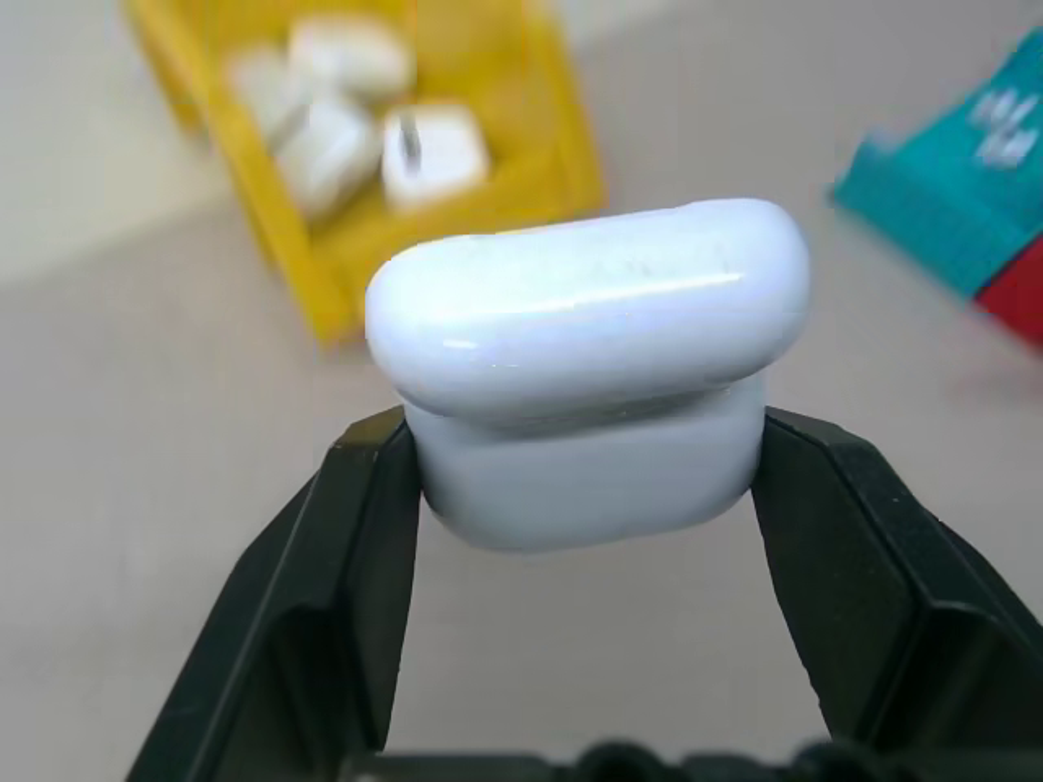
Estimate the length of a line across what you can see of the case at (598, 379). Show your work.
Actual size ≈ 4.3 cm
Endpoints: (576, 222), (622, 537)
Size in pixels = √((622 − 576)² + (537 − 222)²) = 318 px
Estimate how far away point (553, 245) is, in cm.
7.4
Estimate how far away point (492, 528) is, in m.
0.088
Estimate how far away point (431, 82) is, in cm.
25.8
